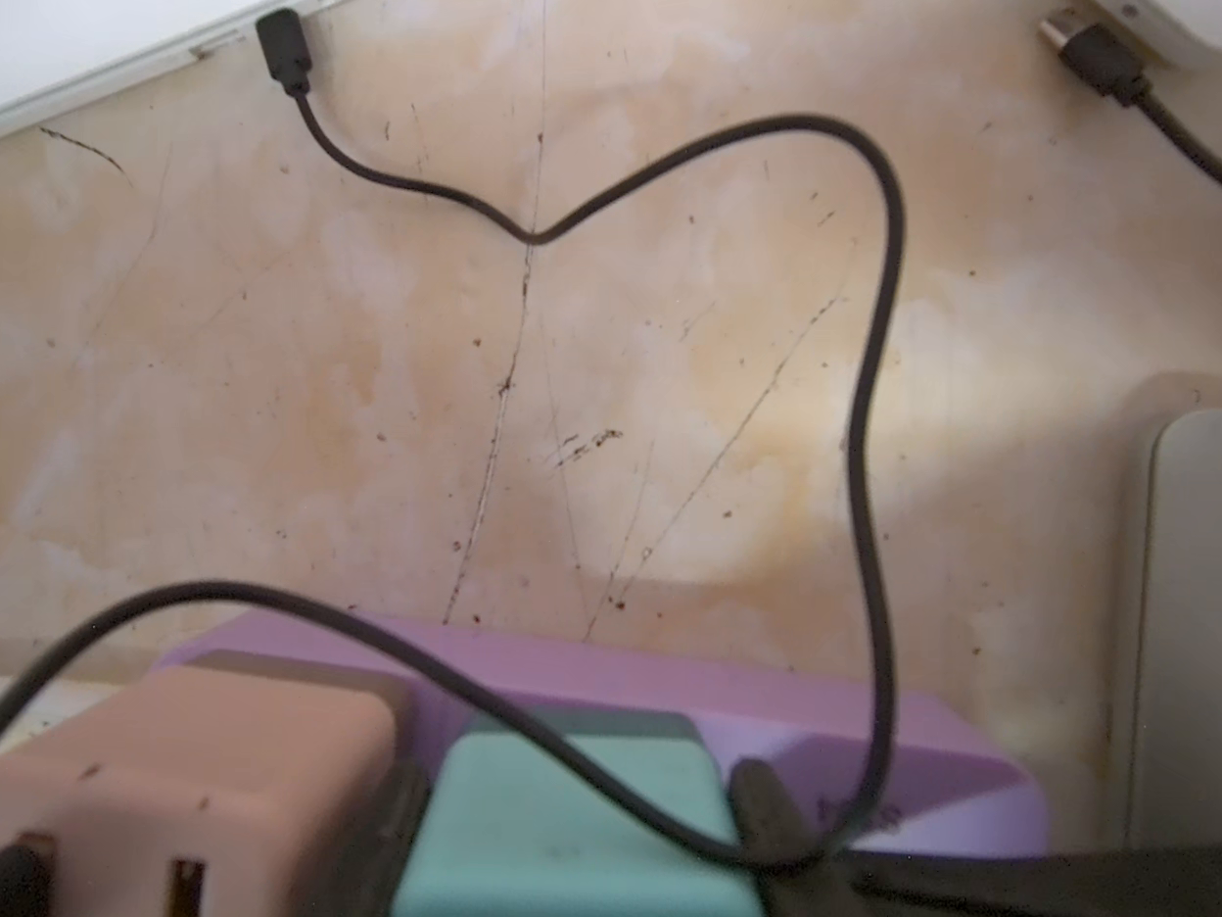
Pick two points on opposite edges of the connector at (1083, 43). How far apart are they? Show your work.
Real size ≈ 2.6 cm
Endpoints: (1052, 13), (1140, 97)
Size in pixels = sqrt((1140 - 1052)^2 + (97 - 13)^2) = 122 px
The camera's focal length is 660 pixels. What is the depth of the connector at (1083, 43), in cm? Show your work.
Distance from the camera = focal length * real size / size in pixels = 660 * 2.6 / 122 = 14.1 cm
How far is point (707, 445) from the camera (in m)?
0.146
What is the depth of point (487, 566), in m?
0.148
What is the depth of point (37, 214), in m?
0.158
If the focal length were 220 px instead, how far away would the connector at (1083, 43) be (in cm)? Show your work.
Distance from the camera = focal length * real size / size in pixels = 220 * 2.6 / 122 = 4.7 cm
